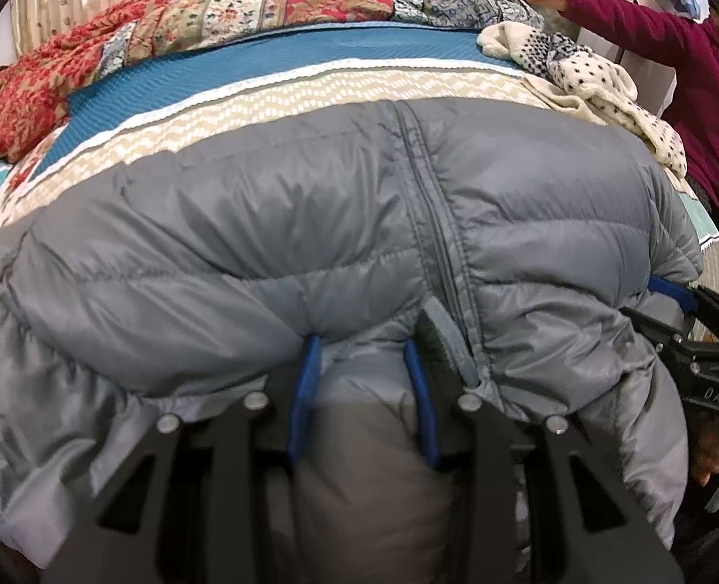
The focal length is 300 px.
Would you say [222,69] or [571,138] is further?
[222,69]

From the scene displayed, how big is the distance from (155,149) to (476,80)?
0.408 metres

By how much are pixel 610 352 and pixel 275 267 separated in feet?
0.445

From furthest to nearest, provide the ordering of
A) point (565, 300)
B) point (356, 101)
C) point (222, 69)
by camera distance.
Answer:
point (222, 69)
point (356, 101)
point (565, 300)

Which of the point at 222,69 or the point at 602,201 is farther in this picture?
the point at 222,69

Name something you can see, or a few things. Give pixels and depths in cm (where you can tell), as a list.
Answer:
- grey quilted puffer jacket [308,242]: 9.6 cm
- bed [269,97]: 27.2 cm
- maroon sleeve [670,59]

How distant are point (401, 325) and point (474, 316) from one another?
0.027m

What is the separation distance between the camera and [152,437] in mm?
57

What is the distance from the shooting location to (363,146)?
97mm

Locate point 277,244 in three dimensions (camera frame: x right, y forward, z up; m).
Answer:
(-0.027, 0.094, 0.015)

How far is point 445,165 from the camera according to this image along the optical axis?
96 millimetres

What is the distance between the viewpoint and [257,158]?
95 mm

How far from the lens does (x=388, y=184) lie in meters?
0.097

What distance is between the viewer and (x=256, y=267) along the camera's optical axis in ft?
0.316

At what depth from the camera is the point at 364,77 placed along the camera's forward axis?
285 millimetres

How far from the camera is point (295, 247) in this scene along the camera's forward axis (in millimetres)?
96

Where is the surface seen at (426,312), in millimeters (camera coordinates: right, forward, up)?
(23, 101, -7)

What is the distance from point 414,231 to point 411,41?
533 millimetres
